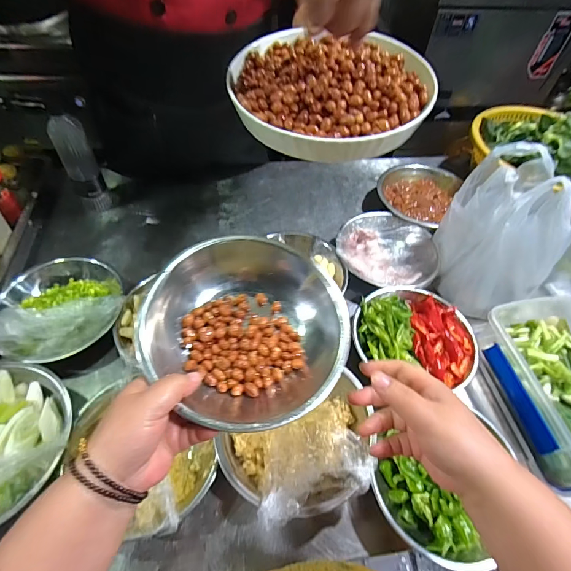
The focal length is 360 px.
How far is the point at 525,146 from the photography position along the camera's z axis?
54.0cm

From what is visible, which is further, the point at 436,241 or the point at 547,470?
the point at 436,241

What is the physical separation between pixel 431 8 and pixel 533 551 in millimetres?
2065

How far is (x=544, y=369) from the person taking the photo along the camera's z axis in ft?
1.762

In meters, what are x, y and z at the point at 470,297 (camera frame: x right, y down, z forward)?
(0.317, 0.020, 0.607)

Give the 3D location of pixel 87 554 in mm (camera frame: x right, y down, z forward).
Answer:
(-133, 181, 239)

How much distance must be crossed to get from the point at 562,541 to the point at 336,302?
0.238 metres

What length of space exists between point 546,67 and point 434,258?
1.647 meters

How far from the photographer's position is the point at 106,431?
0.860 feet

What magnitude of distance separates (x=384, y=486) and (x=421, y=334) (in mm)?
222

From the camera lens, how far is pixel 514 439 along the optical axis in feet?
1.676

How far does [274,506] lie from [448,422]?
23.4 cm

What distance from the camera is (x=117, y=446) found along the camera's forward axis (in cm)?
25.7

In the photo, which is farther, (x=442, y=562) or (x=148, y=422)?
(x=442, y=562)

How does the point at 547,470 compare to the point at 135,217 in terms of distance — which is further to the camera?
the point at 135,217

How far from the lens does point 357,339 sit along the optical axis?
0.551m

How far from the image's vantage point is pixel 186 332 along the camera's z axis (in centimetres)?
35.6

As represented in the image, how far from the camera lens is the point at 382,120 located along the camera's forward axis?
334mm

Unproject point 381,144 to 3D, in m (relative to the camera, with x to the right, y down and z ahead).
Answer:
(0.088, -0.129, 0.326)

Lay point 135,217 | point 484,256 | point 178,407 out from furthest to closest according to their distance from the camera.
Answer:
point 135,217 → point 484,256 → point 178,407

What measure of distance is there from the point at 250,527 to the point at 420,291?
1.432 ft

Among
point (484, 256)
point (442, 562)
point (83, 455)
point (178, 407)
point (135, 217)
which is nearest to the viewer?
point (83, 455)

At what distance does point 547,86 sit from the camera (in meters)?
1.735
